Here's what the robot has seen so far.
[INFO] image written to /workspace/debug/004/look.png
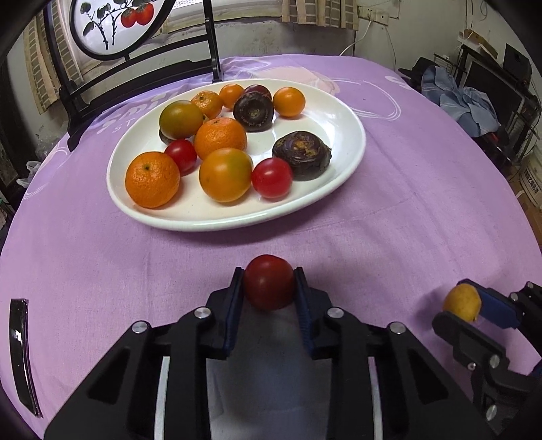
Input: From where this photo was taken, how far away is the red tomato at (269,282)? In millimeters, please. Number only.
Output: 102
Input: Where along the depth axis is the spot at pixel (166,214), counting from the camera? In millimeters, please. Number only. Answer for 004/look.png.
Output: 144
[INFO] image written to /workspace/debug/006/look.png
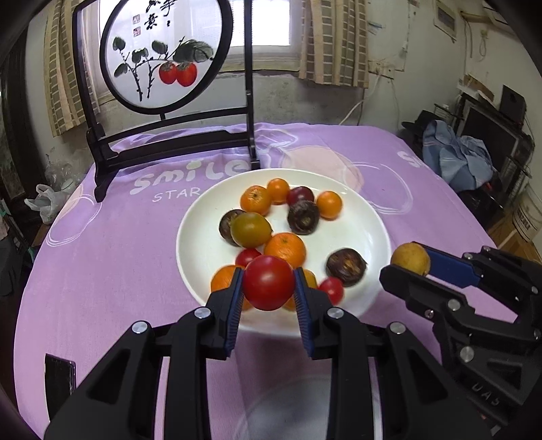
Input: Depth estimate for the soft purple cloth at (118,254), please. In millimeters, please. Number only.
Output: 241
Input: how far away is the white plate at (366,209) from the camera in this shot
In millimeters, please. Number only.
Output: 270
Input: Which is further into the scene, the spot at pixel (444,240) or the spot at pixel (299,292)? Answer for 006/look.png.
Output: spot at pixel (444,240)
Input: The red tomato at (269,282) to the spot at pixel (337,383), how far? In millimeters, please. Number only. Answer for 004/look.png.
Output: 62
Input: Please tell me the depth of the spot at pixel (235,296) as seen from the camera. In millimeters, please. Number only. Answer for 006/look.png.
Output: 93
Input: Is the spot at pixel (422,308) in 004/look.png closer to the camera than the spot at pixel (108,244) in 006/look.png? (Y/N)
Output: Y
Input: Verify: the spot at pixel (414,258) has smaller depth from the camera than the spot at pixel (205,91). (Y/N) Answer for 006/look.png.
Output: Y
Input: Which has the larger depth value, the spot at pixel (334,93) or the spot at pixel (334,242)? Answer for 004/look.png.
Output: spot at pixel (334,93)
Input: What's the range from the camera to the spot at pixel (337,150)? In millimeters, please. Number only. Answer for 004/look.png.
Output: 175
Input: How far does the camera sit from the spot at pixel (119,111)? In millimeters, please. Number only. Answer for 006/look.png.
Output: 746
